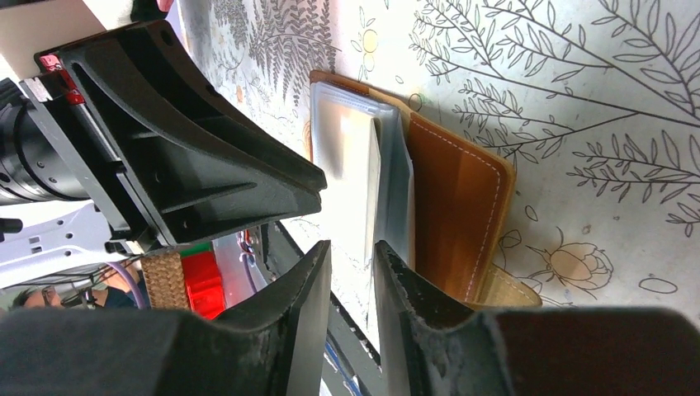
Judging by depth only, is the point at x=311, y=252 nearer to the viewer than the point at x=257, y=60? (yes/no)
yes
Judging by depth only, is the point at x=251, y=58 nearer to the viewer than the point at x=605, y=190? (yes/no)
no
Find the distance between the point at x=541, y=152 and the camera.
Depth: 11.6 centimetres.
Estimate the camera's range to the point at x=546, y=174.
Looks like 11.7 centimetres.
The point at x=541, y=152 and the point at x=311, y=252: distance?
~8.4 centimetres
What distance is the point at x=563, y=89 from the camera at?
10.6 centimetres from the camera.
